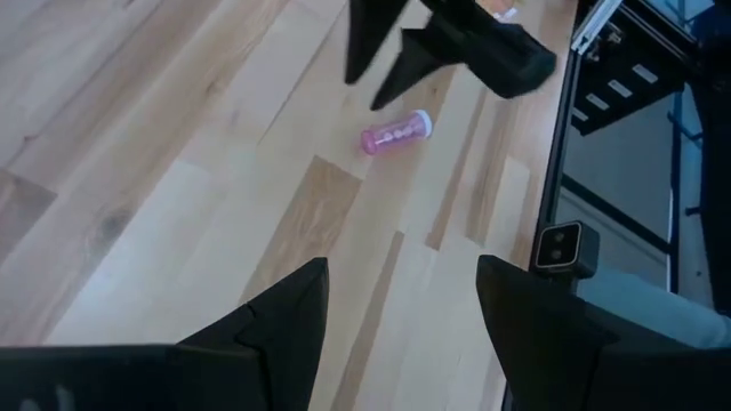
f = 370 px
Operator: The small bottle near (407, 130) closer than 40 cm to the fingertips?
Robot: yep
